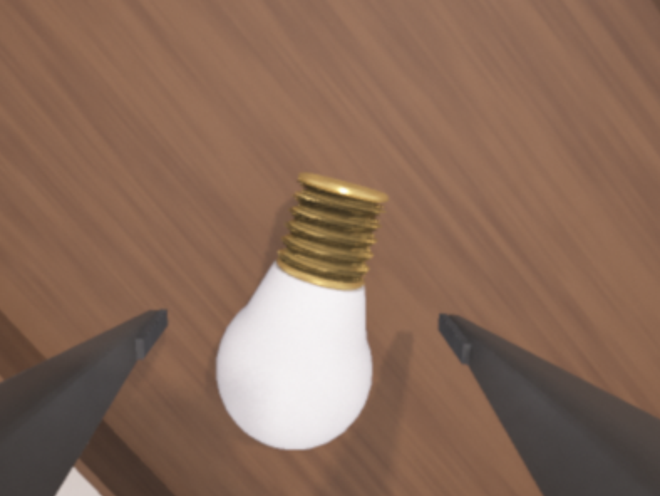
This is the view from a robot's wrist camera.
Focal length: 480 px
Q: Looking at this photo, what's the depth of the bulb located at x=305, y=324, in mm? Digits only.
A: 121
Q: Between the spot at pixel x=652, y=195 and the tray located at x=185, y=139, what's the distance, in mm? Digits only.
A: 144
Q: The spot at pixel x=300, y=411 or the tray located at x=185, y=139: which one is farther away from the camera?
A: tray located at x=185, y=139
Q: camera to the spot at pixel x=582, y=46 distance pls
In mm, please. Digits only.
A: 145
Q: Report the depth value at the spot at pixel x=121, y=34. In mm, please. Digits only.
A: 142
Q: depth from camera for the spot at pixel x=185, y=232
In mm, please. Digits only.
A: 154
